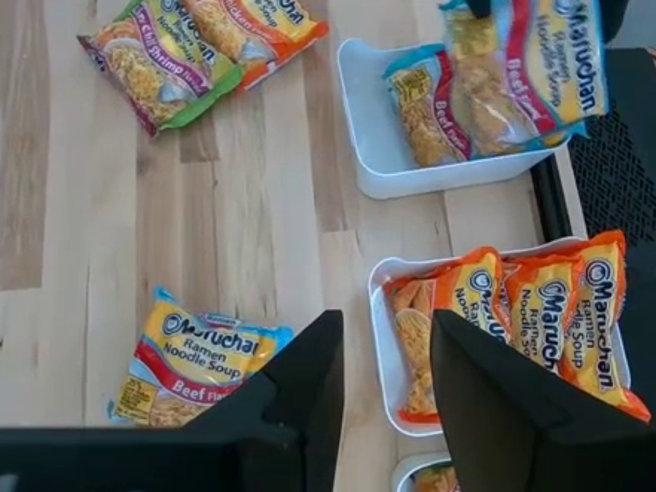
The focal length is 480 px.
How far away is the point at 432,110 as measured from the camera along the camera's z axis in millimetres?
422

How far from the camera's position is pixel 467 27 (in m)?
0.41

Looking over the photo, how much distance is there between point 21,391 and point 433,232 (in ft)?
1.34

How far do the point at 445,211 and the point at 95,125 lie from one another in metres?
0.37

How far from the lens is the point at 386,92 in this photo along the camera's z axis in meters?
0.51

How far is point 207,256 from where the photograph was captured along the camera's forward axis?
0.47 metres

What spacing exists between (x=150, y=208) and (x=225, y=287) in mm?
109

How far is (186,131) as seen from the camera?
498 millimetres

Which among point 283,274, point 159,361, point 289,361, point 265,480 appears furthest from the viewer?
point 283,274

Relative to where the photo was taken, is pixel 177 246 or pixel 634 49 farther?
pixel 634 49

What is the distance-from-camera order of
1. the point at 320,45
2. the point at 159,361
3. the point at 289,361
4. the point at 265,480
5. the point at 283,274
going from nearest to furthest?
the point at 265,480 → the point at 289,361 → the point at 159,361 → the point at 283,274 → the point at 320,45

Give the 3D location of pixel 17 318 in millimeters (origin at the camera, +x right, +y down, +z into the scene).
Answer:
(-286, 67, 446)

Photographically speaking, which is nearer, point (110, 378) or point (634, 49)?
point (110, 378)

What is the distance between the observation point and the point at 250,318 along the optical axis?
0.45 m

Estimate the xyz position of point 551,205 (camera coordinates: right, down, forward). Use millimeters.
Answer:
(222, -40, 471)

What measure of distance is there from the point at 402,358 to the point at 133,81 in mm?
372

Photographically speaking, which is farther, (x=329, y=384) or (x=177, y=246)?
(x=177, y=246)

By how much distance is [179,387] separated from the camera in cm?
39.6

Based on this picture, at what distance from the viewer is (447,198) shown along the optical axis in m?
0.49

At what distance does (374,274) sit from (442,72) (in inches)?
7.55

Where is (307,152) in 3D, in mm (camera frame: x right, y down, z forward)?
(-21, -96, 497)

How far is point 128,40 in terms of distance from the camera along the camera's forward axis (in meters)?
0.48

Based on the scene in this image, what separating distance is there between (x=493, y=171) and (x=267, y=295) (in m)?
0.24
